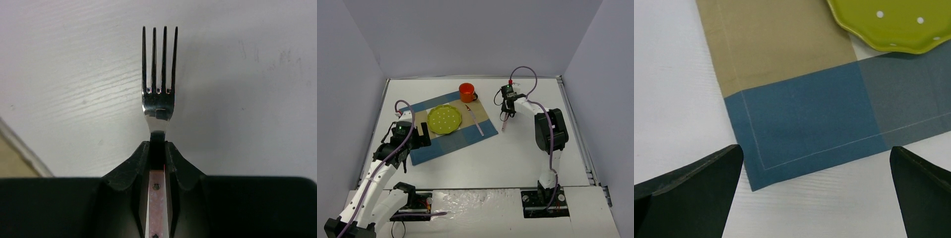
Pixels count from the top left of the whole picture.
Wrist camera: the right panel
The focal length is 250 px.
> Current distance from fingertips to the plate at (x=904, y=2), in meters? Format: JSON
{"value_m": 0.226}
